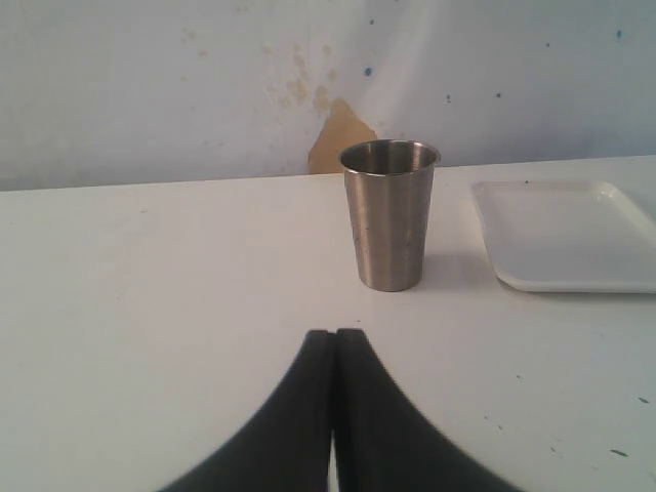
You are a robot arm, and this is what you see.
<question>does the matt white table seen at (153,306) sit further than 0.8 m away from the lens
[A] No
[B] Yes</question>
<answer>A</answer>
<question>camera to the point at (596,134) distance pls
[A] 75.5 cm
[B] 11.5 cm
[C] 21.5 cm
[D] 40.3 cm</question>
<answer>A</answer>
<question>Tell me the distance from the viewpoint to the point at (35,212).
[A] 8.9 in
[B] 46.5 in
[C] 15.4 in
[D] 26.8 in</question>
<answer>D</answer>
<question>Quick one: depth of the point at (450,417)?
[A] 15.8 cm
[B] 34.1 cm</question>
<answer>B</answer>
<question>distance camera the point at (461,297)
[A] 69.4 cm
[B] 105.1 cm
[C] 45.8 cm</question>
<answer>C</answer>
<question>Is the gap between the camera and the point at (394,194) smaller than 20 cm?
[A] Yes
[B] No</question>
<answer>B</answer>
